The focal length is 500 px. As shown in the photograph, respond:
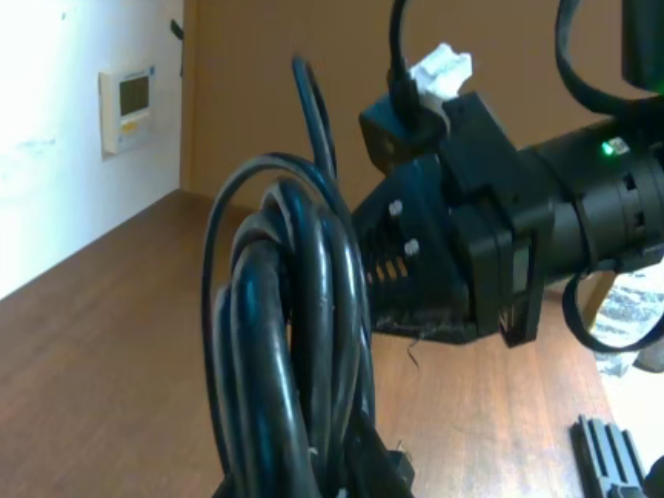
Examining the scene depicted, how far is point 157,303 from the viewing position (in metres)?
0.69

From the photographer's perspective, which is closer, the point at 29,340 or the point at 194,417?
the point at 194,417

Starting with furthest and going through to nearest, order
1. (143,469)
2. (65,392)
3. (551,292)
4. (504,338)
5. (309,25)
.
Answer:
1. (551,292)
2. (309,25)
3. (65,392)
4. (143,469)
5. (504,338)

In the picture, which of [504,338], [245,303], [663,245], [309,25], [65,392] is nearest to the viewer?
[245,303]

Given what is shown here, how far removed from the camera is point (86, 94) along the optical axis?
0.70 m

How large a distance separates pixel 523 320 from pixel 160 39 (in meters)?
0.83

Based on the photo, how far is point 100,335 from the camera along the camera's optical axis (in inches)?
24.22

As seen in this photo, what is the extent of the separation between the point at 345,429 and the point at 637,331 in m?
2.32

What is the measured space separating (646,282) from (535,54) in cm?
159.7

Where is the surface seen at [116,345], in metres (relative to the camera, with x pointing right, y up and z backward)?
(-0.265, -0.118, -0.607)

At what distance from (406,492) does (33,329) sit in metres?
0.66

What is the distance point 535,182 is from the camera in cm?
16.2

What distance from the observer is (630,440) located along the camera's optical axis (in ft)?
1.91

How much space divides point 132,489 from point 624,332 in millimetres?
2105

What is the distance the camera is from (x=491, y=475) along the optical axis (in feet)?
1.74

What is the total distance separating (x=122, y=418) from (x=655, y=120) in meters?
0.52

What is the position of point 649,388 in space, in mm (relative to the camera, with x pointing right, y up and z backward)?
(1339, -588, -2090)

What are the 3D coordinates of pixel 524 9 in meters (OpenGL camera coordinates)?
(0.290, 0.359, -0.755)

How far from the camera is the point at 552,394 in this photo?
26.18 inches

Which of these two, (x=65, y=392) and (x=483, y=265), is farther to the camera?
(x=65, y=392)

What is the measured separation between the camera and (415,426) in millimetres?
573

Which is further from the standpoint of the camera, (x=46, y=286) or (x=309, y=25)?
(x=309, y=25)

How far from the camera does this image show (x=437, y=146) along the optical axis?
0.23 meters
